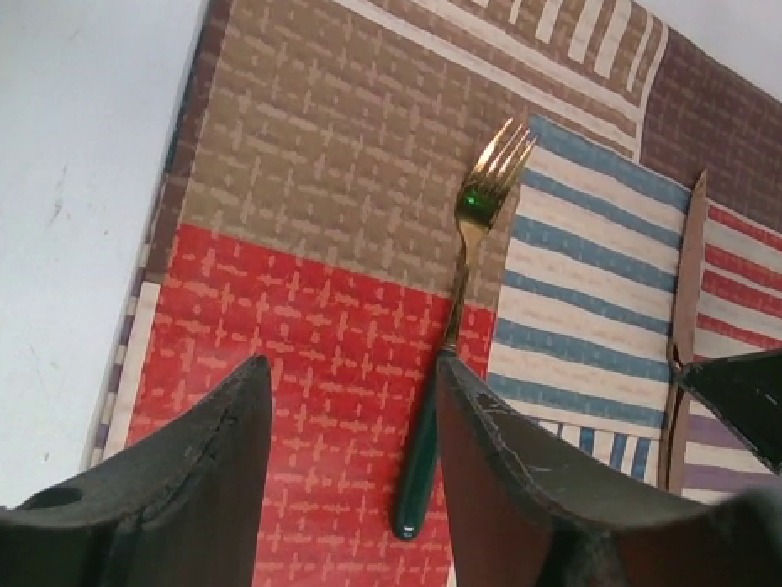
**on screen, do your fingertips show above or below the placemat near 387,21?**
Below.

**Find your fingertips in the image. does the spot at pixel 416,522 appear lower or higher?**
Lower.

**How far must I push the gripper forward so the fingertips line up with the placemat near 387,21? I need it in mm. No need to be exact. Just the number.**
194

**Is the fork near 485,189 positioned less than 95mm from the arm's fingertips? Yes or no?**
No.

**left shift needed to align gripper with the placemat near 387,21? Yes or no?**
No.

